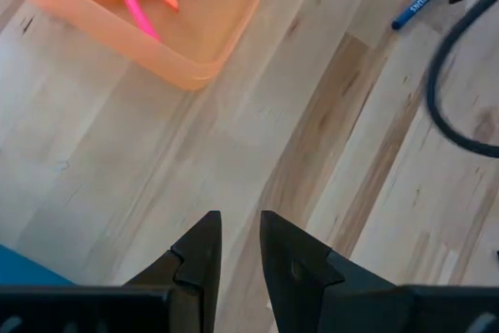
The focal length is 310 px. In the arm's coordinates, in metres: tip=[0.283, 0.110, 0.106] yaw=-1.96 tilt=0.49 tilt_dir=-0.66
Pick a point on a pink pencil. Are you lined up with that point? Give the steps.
Pink pencil: at (141, 17)
Where the gripper would land: (209, 218)
Offset right in the image ~ -0.054 m
Offset up in the image ~ 0.154 m
Image right, in the arm's axes = (cos(yaw), sin(yaw)) = (cos(-1.96), sin(-1.96)) = (-0.379, -0.925)
Image up, in the arm's axes = (-sin(yaw), cos(yaw)) = (0.925, -0.379)
Move = offset right * image right + offset up * image up = -0.054 * (-0.379, -0.925) + 0.154 * (0.925, -0.379) = (0.163, -0.008) m
Target = tip + move = (0.283, 0.110) + (0.163, -0.008) = (0.446, 0.102) m
Length of the move = sqrt(0.163**2 + (-0.008)**2) = 0.163 m
Lined up (within 0.02 m)? 0.163 >= 0.02, so no
